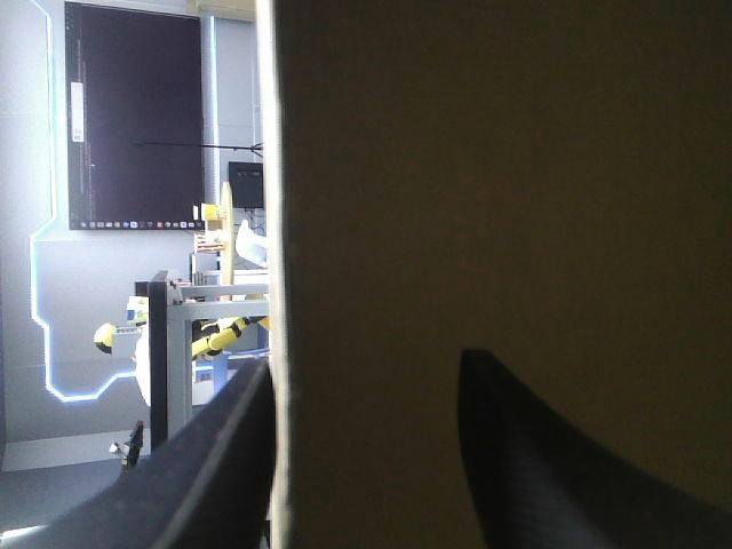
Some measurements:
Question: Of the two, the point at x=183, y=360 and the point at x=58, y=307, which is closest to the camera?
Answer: The point at x=183, y=360.

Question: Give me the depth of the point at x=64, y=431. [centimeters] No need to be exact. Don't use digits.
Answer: Three hundred seventy-two centimetres.

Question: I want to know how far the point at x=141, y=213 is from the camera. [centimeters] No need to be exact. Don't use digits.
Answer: Three hundred eighty-six centimetres.

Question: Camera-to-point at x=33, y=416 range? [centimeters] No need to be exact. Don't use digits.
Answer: Three hundred sixty-eight centimetres.

